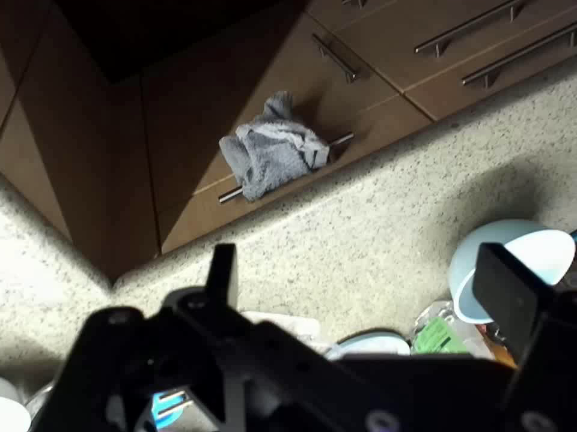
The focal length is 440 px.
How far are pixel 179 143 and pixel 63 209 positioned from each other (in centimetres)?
27.1

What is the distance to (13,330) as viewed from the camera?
1.678 ft

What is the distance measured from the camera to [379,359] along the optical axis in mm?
98

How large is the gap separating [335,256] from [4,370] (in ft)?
1.473

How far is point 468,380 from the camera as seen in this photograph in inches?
3.60

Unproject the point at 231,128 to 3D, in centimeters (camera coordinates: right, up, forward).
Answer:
(-9.8, 15.2, 75.7)

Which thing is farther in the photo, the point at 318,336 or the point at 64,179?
the point at 318,336

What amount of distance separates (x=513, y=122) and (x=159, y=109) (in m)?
0.656

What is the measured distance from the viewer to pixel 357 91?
0.704m

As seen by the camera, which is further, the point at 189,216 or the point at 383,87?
the point at 383,87

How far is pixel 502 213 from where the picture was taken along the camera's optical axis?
0.686 meters

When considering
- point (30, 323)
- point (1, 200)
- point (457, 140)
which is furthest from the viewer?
point (457, 140)

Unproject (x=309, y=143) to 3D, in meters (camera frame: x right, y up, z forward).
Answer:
(0.028, 0.098, 0.594)

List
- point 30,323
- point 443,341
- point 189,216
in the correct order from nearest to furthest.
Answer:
point 30,323 < point 189,216 < point 443,341

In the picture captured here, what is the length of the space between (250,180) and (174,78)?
517mm

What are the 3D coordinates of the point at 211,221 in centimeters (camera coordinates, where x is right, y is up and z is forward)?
(-10.6, -0.7, 60.0)

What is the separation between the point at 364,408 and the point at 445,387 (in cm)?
2.6

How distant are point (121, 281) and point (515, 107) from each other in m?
0.543

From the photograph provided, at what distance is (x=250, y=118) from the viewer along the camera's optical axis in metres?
0.755

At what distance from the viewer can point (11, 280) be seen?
470 mm

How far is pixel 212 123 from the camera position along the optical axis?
79.2cm

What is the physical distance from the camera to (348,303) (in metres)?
0.689
